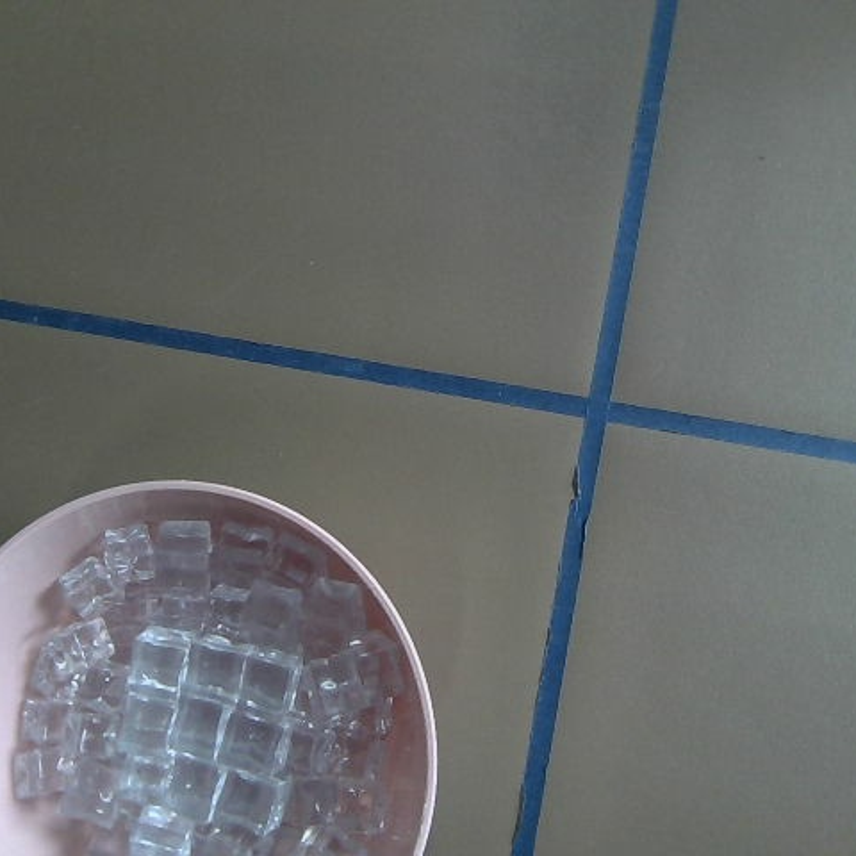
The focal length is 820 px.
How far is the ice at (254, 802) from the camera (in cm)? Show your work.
Actual span ≈ 2.7 cm
Endpoints: (220, 793), (282, 810)
Span in pixels = √((282 − 220)² + (810 − 793)²) = 64 px
Distance from the camera = focal length × actual span ÷ span in pixels = 820 × 2.7 ÷ 64 = 34.6 cm
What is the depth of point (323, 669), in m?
0.346
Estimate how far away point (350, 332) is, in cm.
41.2
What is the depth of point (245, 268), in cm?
41.9
